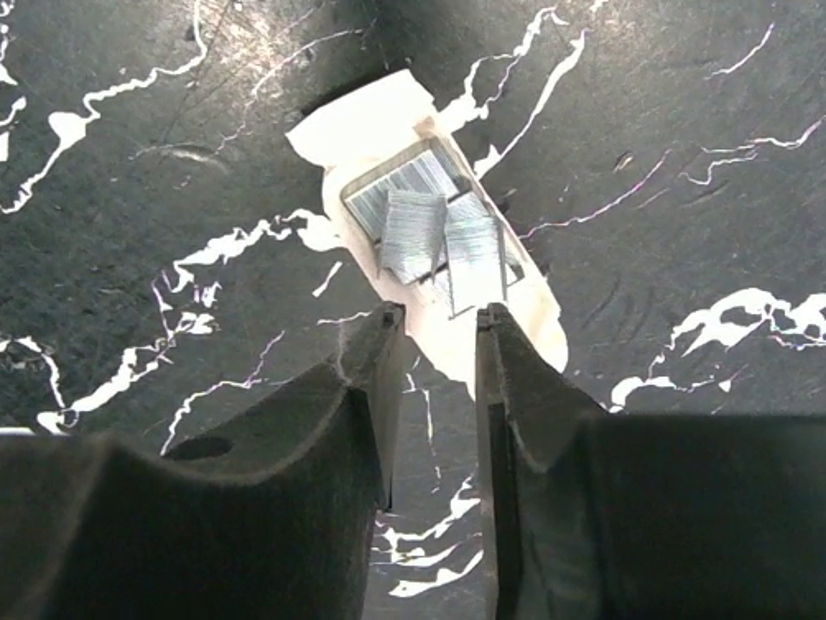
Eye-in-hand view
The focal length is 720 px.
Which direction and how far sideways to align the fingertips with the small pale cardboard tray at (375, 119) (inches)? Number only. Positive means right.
-0.5
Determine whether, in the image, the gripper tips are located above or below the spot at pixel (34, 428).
above
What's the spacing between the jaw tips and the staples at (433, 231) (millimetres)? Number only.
18
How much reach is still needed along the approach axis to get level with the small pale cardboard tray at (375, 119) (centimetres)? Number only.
3.0
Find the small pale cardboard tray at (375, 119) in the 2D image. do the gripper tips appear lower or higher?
lower
